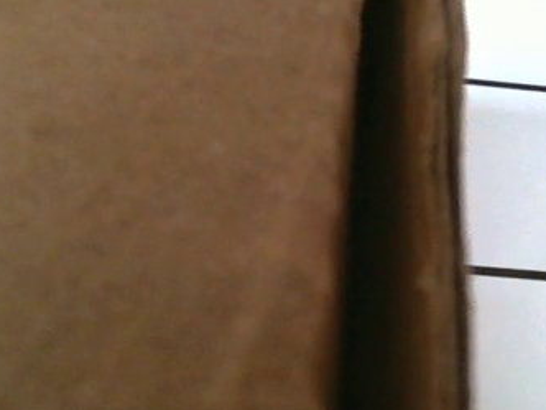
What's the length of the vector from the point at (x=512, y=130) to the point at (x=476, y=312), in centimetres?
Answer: 9.2
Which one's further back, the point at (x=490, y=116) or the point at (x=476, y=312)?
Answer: point at (x=490, y=116)
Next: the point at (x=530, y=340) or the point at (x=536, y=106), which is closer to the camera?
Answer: point at (x=530, y=340)
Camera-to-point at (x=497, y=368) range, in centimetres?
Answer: 20.2
